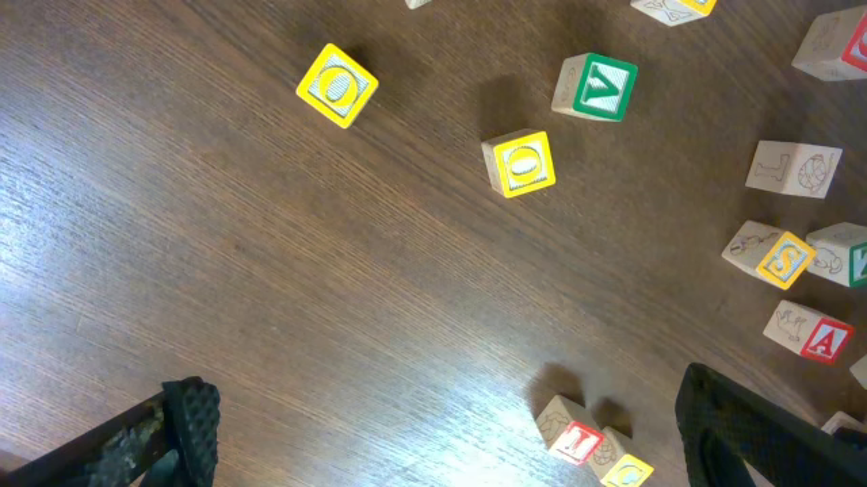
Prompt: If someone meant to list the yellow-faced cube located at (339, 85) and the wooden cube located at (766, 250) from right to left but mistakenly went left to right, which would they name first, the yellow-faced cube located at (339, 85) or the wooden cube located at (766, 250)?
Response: the yellow-faced cube

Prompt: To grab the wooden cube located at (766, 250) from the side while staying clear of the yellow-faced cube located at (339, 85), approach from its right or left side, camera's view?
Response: right

